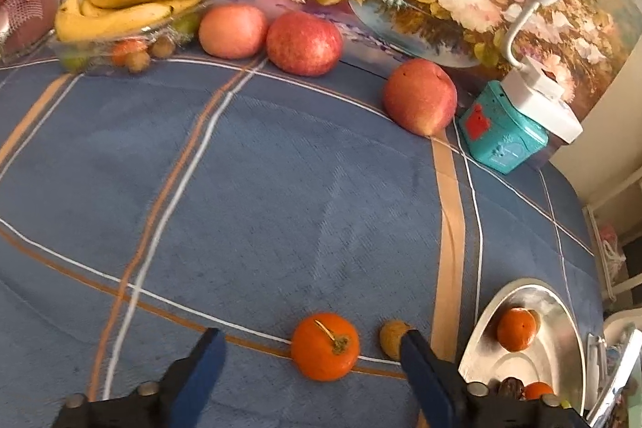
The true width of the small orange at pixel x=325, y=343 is 3.4 centimeters.
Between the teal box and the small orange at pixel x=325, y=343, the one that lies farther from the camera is the teal box.
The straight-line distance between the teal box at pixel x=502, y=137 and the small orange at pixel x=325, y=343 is 27.6 centimeters.
